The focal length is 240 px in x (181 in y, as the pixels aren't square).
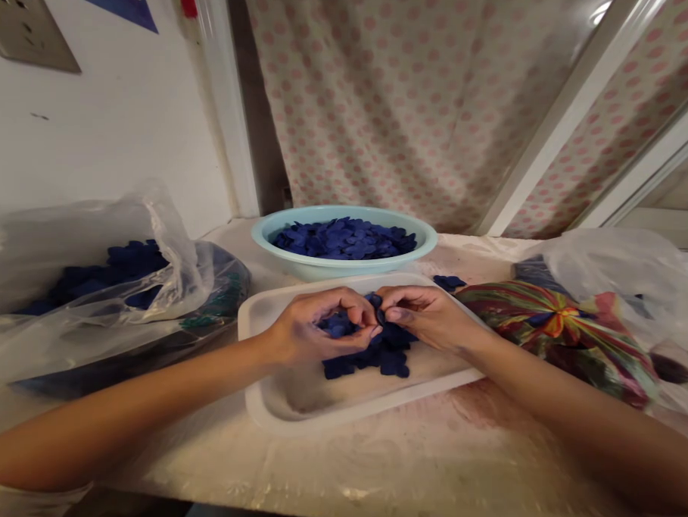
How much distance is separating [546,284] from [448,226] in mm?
523

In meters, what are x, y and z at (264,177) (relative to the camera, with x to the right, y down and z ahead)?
(-0.309, -0.417, 0.921)

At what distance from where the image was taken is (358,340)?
0.189 m

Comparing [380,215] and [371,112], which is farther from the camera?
[371,112]

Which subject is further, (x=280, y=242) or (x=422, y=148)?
(x=422, y=148)

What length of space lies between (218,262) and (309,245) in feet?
0.548

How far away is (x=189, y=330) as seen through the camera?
26.4 cm

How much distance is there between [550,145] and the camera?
1.916ft

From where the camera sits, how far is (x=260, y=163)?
0.886 meters

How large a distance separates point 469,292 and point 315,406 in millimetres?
292

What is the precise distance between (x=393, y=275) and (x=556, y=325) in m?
0.208

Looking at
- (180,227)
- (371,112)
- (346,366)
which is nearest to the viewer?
(180,227)

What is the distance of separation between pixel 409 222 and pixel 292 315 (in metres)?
0.428

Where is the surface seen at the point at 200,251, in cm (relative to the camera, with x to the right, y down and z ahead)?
(-22.2, -1.4, 36.1)

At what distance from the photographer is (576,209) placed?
82.3 cm

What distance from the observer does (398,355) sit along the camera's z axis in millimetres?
309

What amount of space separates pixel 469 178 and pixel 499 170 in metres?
0.085

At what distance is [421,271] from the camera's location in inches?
20.27

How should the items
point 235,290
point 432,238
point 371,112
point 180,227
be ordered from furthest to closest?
point 371,112
point 432,238
point 235,290
point 180,227

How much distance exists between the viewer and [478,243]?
706 millimetres

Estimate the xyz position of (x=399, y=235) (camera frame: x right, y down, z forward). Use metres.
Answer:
(0.125, -0.068, 0.542)

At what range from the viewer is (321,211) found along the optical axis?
0.518 m

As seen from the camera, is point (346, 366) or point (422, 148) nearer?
point (346, 366)
